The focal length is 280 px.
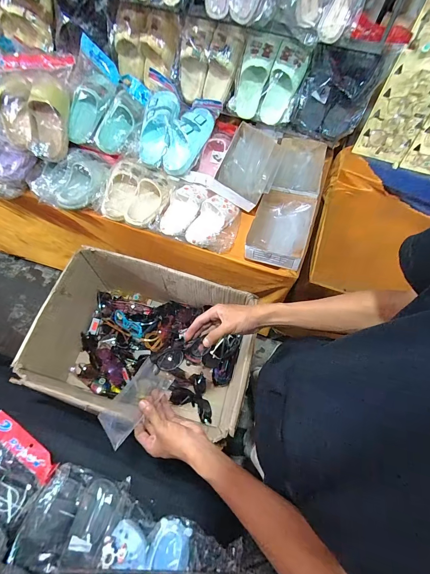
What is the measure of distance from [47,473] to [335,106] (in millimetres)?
1187

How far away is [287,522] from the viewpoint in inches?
13.89

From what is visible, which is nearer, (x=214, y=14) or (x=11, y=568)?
(x=11, y=568)

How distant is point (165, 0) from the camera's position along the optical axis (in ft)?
2.32

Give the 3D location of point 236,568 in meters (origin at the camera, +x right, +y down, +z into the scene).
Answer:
(0.041, 0.534, 0.529)

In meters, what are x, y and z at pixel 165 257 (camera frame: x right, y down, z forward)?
(-0.166, -0.099, 0.937)

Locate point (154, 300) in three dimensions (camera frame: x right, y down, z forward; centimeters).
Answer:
(-20.6, 4.7, 95.6)

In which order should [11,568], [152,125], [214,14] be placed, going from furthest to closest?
[152,125] > [214,14] > [11,568]

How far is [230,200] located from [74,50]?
0.73 metres

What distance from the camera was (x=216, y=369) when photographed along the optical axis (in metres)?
0.84

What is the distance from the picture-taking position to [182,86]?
969 mm

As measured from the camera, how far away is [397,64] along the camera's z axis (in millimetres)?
761

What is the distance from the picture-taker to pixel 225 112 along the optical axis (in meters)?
0.93

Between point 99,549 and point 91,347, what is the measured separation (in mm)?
501

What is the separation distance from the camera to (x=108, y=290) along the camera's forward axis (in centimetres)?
94.3

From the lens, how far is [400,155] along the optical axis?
913 millimetres

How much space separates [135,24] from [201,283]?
833 millimetres

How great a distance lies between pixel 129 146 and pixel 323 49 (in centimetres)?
60.4

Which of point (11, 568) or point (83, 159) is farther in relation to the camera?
point (83, 159)

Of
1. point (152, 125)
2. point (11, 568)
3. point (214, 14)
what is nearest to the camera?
point (11, 568)

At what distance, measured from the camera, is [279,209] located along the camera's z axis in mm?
857

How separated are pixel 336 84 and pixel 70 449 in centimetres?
115.4

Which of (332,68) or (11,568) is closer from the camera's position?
(11,568)
